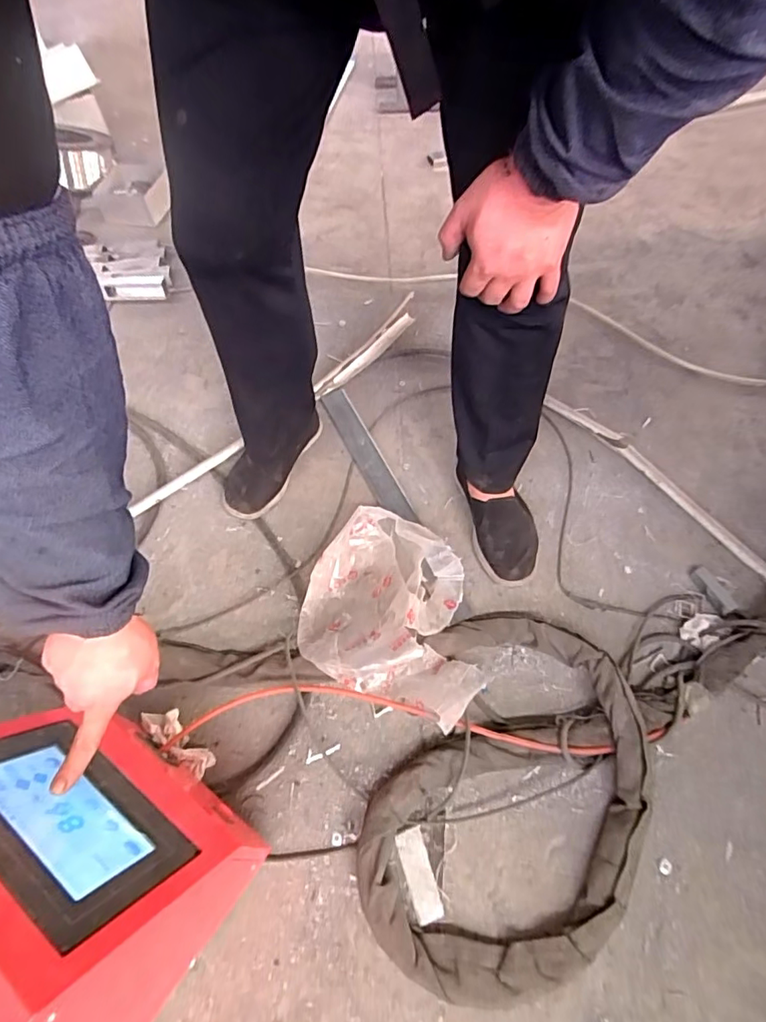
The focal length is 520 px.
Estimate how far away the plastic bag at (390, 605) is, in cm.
81.1
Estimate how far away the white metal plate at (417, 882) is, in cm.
66.2
